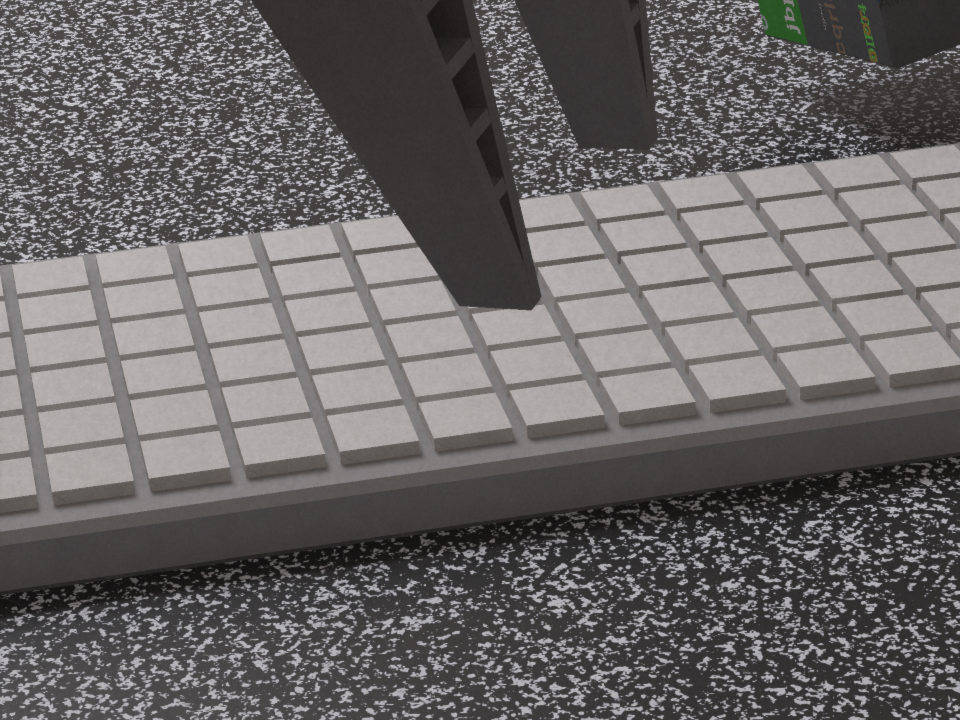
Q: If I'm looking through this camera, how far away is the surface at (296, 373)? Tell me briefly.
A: Around 25.1 inches.
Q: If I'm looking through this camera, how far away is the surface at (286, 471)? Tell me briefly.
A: Around 23.6 inches.
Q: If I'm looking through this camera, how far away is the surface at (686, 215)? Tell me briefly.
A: Around 27.4 inches.
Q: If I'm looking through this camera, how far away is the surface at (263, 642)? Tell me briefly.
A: Around 22.4 inches.
